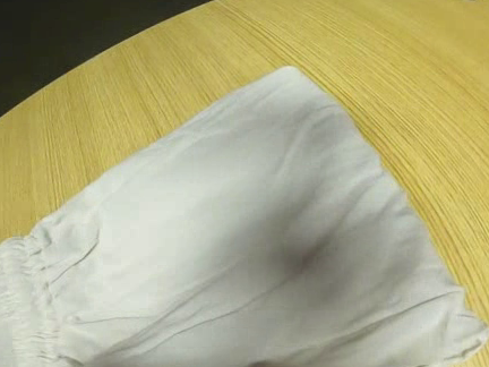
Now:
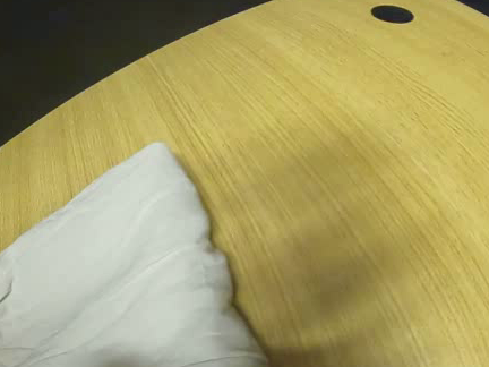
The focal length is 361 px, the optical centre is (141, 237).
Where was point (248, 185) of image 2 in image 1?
[385, 122]
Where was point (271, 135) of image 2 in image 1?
[390, 78]
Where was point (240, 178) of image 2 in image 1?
[374, 115]
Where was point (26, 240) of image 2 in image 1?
[114, 180]
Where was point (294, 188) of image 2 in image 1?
[430, 129]
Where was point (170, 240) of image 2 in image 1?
[342, 168]
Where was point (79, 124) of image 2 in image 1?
[151, 59]
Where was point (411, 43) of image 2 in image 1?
[481, 18]
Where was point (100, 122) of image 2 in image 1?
[179, 57]
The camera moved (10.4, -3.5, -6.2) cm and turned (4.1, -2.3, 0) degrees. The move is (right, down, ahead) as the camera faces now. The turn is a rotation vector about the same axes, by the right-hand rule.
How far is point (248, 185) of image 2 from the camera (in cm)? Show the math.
Match in image 1: (385, 122)
Lens distortion: too large to triangulate
Estimated depth ≈ 27.1 cm
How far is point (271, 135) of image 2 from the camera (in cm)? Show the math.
Match in image 1: (390, 78)
Lens distortion: too large to triangulate
Estimated depth ≈ 28.1 cm
